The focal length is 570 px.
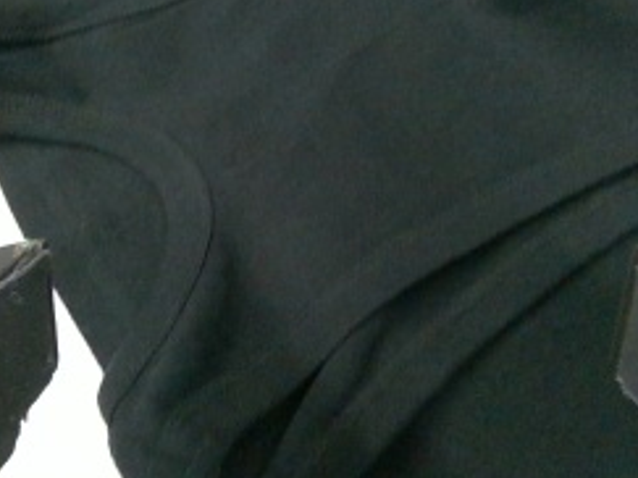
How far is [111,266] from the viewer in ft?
0.599

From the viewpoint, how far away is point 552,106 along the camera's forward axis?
197 millimetres

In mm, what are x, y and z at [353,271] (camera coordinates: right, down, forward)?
(10, 10, 174)

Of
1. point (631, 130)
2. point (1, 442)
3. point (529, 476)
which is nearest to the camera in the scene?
point (1, 442)

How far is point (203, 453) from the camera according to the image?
15.6 centimetres

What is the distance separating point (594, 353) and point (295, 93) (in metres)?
0.129

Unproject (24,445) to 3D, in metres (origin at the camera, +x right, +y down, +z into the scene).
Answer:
(-0.087, 0.061, 0.165)

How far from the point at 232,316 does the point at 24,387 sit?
94mm

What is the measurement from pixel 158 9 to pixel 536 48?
6.01 inches

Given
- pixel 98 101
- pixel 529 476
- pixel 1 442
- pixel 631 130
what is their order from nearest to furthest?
pixel 1 442
pixel 529 476
pixel 631 130
pixel 98 101

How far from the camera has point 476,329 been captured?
16.4cm

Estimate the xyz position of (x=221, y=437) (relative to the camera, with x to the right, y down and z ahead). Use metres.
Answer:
(-0.027, 0.054, 0.157)

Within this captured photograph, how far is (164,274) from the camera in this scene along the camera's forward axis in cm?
17.9

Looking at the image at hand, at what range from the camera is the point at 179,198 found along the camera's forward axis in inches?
7.52

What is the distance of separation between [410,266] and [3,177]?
15.0 cm

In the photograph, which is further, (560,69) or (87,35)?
(87,35)

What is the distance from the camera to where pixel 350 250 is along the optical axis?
177 millimetres

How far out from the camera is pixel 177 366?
0.545 feet

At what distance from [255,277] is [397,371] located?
0.050 m

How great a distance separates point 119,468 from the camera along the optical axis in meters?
0.158

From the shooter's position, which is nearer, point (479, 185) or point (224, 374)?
point (224, 374)

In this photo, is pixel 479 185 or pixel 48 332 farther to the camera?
pixel 479 185

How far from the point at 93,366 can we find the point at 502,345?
0.122 meters
